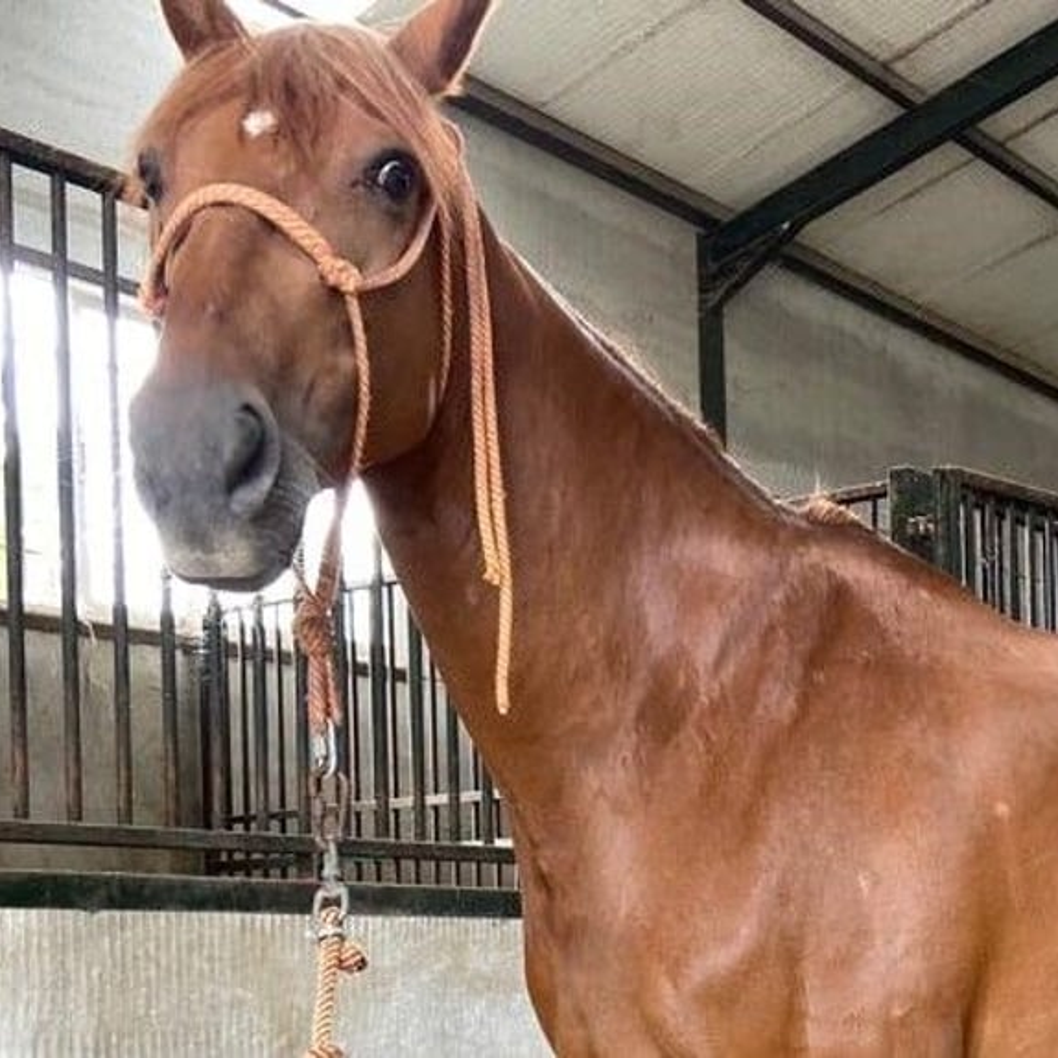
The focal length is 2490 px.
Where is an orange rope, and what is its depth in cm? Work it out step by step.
Position in the image: (478, 395)
Edge pixels: (290, 207), (500, 710)
Apparent size = sqrt((500 - 290)^2 + (710 - 207)^2) = 545 px
Actual size ≈ 56.5 cm
Distance from the camera = focal length * actual size / apparent size = 2490 * 56.5 / 545 = 258.1 cm
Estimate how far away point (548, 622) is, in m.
2.641
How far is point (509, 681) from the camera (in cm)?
263.4
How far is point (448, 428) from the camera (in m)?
2.604
